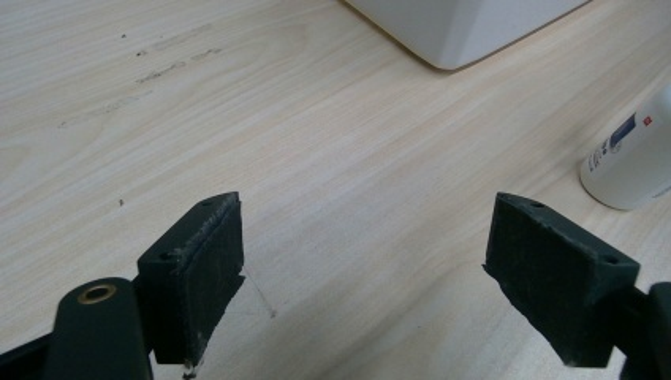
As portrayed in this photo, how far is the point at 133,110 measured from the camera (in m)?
0.182

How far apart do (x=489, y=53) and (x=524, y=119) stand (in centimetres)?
4.8

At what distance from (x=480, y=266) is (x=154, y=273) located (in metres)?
0.121

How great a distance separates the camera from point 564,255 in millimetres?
70

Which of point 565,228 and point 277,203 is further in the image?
point 277,203

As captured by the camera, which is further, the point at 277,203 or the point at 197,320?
the point at 277,203

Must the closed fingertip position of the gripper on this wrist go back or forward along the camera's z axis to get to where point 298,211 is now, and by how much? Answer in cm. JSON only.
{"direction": "forward", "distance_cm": 3.9}

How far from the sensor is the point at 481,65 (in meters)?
0.205

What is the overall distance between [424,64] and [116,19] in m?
0.203

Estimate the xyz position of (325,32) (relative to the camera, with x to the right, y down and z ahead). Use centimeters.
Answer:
(-0.5, -10.1, 22.0)

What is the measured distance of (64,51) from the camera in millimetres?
207

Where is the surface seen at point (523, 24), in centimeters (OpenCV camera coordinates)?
(11.1, -9.7, 19.9)

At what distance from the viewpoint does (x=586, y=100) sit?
19.1cm

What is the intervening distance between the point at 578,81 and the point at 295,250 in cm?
19.2

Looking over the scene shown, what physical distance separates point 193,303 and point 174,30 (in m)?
0.210

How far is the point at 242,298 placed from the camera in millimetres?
131

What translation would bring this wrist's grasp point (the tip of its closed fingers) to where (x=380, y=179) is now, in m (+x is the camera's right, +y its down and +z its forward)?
(0.011, -0.011, 0.048)

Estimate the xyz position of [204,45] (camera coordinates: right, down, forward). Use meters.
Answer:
(-0.080, -0.090, 0.212)

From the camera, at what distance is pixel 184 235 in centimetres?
7.2

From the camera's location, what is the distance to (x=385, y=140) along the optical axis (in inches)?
6.81

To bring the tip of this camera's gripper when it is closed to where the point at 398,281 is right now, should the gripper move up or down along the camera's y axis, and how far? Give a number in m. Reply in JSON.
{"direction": "down", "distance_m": 0.030}

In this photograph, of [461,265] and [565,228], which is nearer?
[565,228]

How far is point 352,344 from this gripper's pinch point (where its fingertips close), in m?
0.050

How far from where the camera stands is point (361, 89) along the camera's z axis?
19.2 centimetres

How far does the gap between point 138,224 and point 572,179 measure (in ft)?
0.655

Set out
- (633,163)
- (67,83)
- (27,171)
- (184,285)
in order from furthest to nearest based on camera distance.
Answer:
(67,83) > (27,171) > (633,163) > (184,285)

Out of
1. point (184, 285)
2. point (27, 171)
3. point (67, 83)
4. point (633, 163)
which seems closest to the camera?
point (184, 285)
